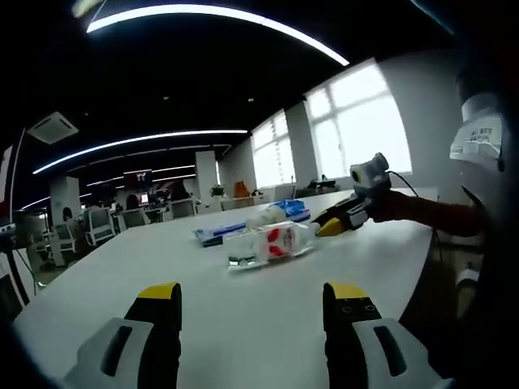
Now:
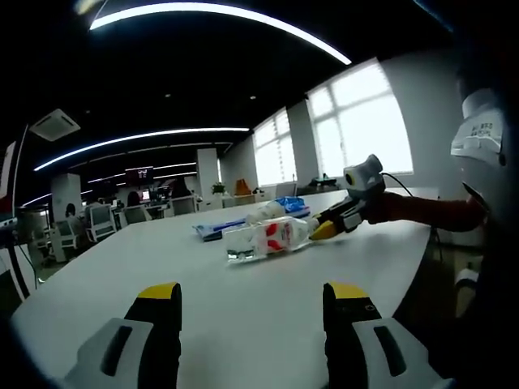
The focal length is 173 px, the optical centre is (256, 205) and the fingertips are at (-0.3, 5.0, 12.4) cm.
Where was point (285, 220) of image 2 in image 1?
[287, 226]
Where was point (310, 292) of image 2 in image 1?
[312, 295]
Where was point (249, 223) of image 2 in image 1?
[250, 228]
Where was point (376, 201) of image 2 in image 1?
[381, 200]
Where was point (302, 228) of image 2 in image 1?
[304, 233]
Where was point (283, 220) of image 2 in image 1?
[284, 226]
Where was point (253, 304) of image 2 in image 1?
[256, 312]
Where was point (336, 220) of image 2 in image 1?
[342, 217]
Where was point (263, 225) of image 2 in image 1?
[264, 231]
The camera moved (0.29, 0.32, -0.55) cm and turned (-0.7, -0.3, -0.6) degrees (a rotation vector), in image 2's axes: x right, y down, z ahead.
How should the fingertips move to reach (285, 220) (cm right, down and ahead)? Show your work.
Match in image 1: (287, 226)
Lens distortion: small
Without the rotation = (287, 226) rotated by (0.7, 0.3, 0.6) degrees = (288, 224)
Parallax in y = 224 − 220 = 4 px, too small to triangulate
Estimated depth ≈ 28.7 cm
Right of the camera ≈ 4.9 cm
Down from the camera ≈ 2.7 cm
From the fingertips = (right, down, depth) − fingertips = (4.9, 2.7, 28.7) − (-0.3, 5.0, 12.4) = (5.2, -2.3, 16.3) cm
Would the fingertips close on that exact spot? no
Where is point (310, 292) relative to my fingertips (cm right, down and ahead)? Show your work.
Match in image 1: (312, 295)
Lens distortion: too large to triangulate
Estimated depth ≈ 16.2 cm
Right of the camera ≈ 5.8 cm
Down from the camera ≈ 9.4 cm
From the fingertips = (right, down, depth) − fingertips = (5.8, 9.4, 16.2) − (-0.3, 5.0, 12.4) = (6.1, 4.4, 3.8) cm
Would the fingertips close on that exact spot? no
